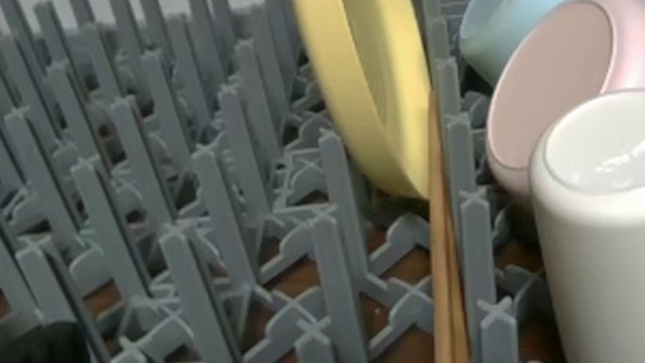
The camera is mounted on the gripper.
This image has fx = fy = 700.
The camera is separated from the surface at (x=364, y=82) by 25.8 centimeters.
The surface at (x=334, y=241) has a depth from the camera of 25.5 centimeters.
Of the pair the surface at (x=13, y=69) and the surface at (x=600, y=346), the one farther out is the surface at (x=13, y=69).
